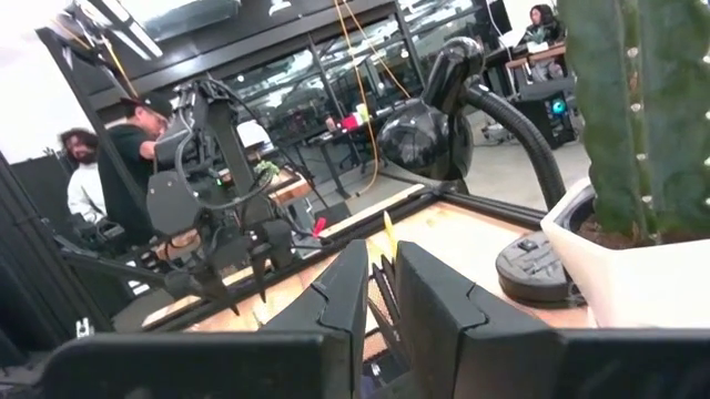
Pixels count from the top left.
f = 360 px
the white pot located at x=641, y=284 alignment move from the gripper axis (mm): right by 163 / down by 69
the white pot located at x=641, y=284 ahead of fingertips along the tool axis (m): 0.088
